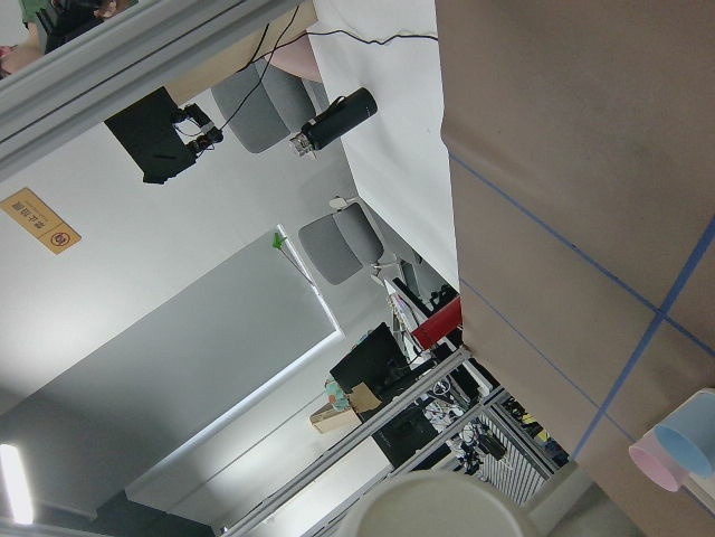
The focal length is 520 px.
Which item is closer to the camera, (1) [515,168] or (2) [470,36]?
(2) [470,36]

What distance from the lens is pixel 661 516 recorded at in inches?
40.68

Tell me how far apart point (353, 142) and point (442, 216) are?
0.423 meters

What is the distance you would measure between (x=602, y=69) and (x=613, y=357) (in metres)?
0.488

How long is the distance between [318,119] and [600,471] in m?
1.042

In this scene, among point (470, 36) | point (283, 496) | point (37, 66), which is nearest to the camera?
point (37, 66)

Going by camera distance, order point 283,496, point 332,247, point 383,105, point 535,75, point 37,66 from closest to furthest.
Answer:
point 37,66 < point 535,75 < point 383,105 < point 283,496 < point 332,247

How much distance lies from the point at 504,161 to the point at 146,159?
869 mm

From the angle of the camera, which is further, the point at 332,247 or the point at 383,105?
the point at 332,247

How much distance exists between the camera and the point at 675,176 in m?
0.492

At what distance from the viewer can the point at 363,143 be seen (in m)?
1.499

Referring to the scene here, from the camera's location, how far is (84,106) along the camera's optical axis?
1.456ft

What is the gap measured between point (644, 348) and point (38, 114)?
30.06 inches

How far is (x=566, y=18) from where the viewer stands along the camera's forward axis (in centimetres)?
48.5

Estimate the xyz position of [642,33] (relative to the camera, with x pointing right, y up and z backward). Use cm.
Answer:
(23.7, 19.5, -42.8)

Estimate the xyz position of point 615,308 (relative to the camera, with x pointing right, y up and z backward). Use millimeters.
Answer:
(357, -58, -720)

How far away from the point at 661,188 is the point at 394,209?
3.669 feet

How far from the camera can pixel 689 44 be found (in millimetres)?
400

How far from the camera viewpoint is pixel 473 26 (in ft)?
1.981

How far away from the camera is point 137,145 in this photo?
3.903ft

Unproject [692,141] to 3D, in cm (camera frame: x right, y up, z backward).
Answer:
(29.3, 11.0, -45.3)

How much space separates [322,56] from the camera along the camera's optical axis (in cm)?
136.0

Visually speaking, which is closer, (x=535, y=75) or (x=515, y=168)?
(x=535, y=75)
